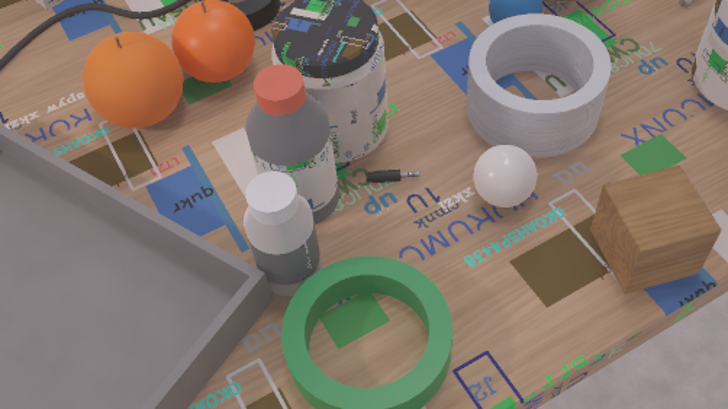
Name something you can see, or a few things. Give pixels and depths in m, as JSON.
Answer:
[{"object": "cube", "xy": [653, 228], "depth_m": 0.490}, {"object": "ball", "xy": [505, 176], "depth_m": 0.536}]

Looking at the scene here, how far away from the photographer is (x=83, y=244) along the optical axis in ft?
1.867

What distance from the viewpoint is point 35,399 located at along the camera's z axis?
50.3 cm

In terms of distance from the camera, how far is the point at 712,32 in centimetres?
57.7

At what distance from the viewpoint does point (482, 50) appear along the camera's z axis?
1.942 ft

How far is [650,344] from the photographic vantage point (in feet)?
4.522

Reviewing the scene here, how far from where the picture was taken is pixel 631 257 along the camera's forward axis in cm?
49.7

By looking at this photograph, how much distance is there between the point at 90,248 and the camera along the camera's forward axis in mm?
567

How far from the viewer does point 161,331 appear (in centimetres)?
52.5
